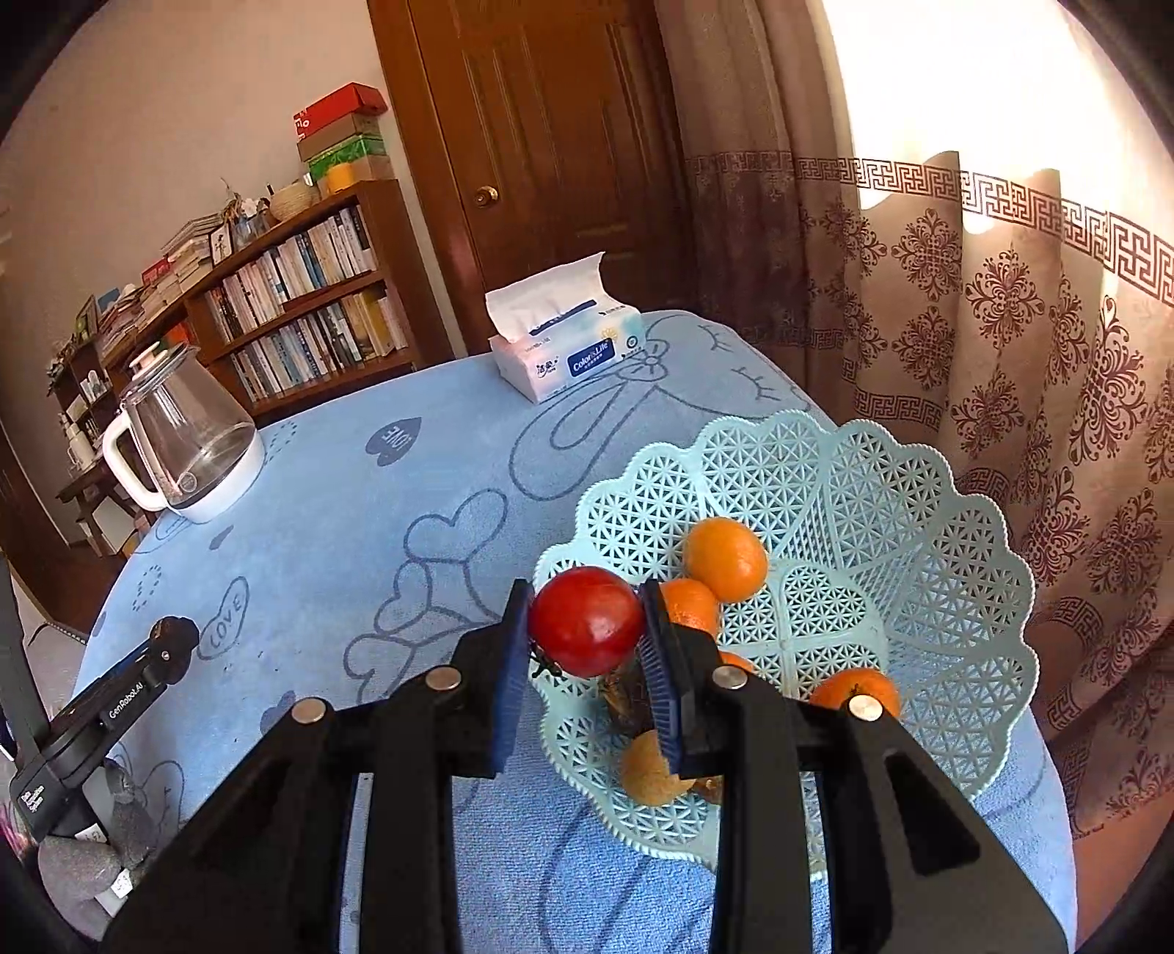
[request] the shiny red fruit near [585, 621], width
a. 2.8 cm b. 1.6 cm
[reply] a. 2.8 cm
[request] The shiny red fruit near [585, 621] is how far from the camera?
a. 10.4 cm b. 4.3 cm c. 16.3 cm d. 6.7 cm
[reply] a. 10.4 cm
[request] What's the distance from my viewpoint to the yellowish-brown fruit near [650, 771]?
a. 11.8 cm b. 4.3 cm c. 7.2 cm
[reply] a. 11.8 cm
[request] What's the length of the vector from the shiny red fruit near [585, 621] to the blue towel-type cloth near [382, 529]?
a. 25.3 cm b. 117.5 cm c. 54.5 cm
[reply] a. 25.3 cm
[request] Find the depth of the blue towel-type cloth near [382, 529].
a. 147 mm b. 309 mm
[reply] b. 309 mm
